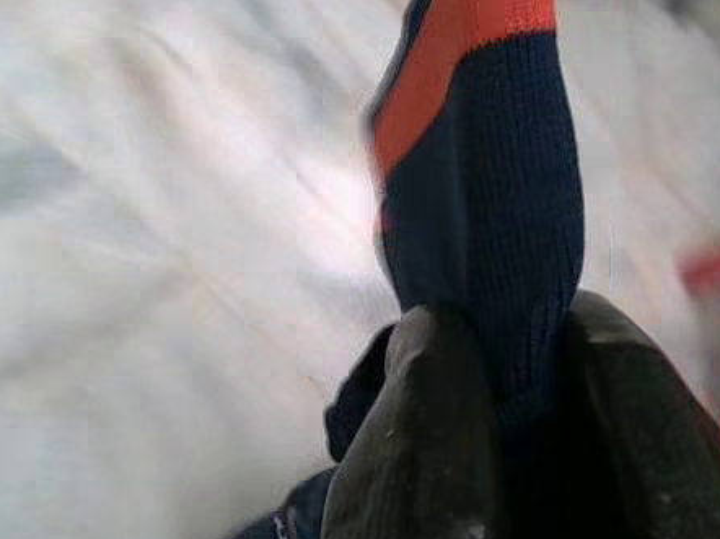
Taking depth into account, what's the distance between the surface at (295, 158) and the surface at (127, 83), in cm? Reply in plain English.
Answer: The real-world distance between the surface at (295, 158) and the surface at (127, 83) is approximately 21.9 cm.
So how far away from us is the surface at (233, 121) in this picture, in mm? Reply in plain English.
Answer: Relative to the camera, the surface at (233, 121) sits at a depth of 824 mm.
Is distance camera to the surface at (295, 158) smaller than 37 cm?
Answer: No.
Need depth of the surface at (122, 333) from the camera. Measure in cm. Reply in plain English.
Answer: The range from the camera to the surface at (122, 333) is 71.3 cm.
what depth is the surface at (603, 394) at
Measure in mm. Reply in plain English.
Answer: Along the camera's viewing axis, the surface at (603, 394) is 62 mm out.
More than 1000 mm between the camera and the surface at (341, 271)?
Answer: No.
